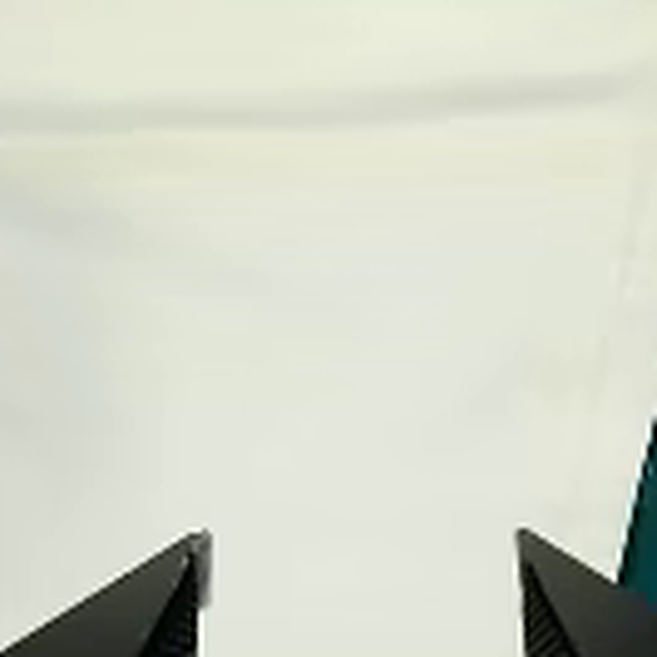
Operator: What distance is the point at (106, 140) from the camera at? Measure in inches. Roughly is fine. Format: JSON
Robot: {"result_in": 15}
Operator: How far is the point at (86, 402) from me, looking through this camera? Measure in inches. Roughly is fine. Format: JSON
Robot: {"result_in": 15}
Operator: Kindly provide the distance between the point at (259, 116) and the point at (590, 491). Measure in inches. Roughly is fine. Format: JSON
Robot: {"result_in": 6}
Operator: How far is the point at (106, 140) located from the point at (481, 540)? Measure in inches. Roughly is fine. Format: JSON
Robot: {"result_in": 7}
